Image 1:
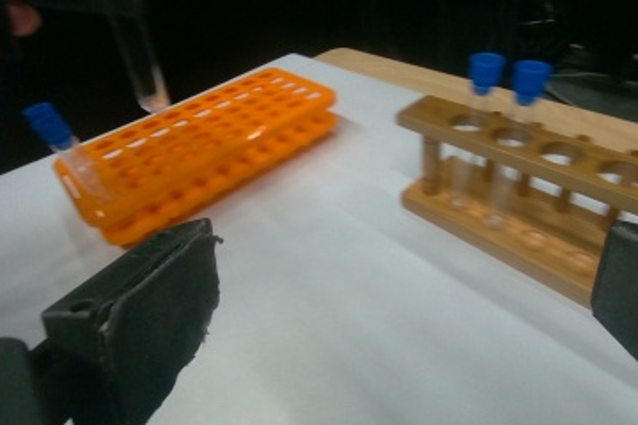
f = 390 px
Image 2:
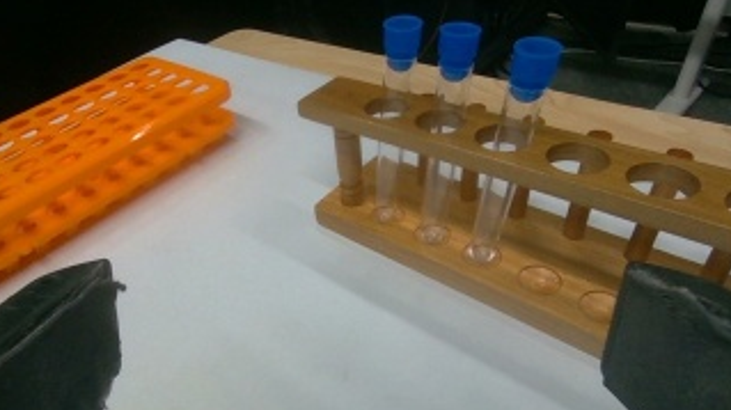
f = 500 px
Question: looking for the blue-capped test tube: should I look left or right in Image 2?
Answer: Right

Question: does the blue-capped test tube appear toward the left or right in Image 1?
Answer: Left

